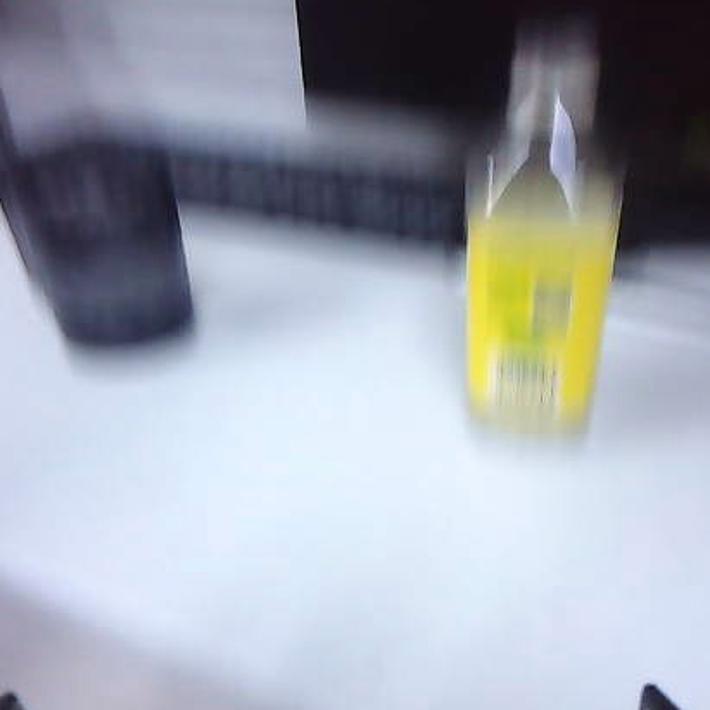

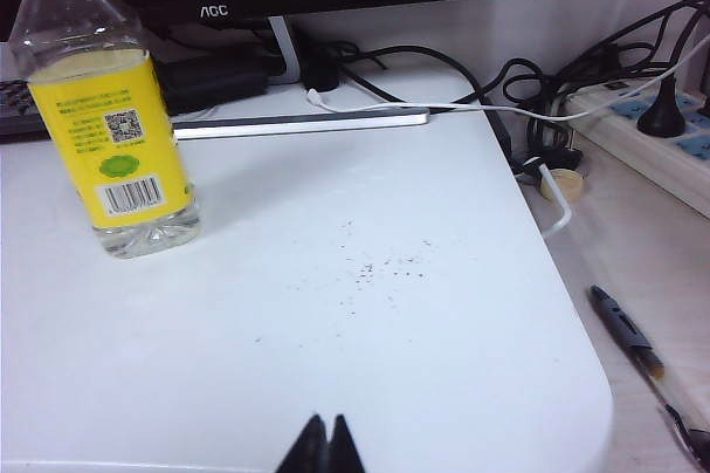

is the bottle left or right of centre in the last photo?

Left

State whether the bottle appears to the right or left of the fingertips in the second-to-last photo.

Right

